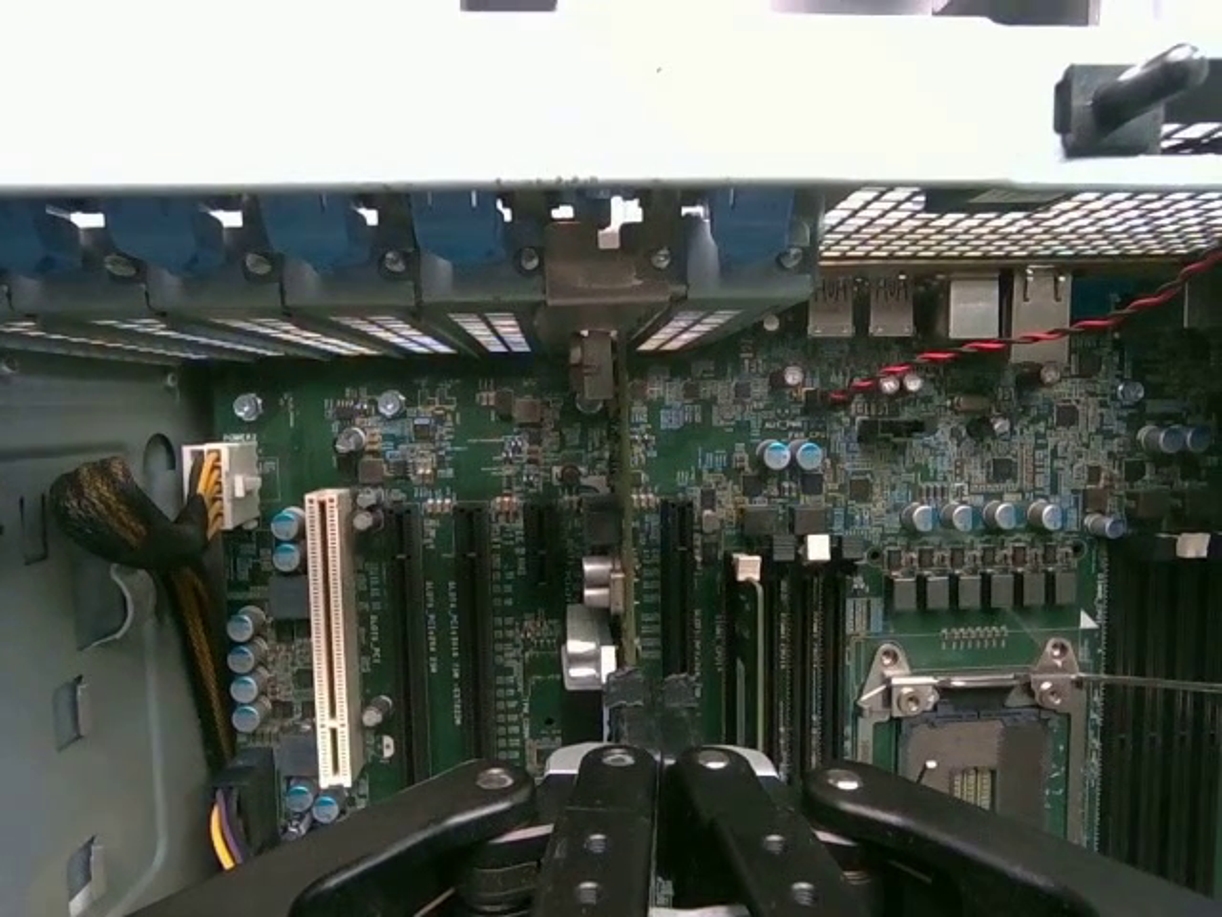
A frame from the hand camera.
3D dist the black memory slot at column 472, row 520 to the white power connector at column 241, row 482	6.4cm
